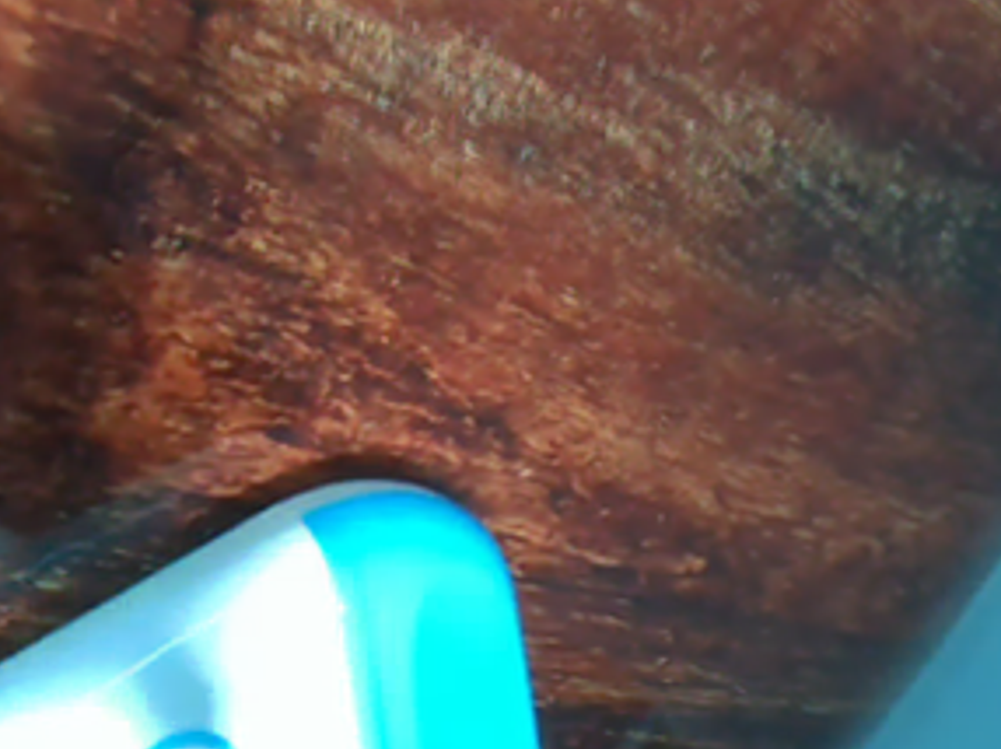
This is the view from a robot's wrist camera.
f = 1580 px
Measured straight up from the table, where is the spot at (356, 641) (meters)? 0.029
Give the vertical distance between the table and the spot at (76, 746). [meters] 0.026
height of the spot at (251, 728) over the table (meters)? 0.031
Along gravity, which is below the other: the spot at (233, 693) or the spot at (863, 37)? spot at (863, 37)
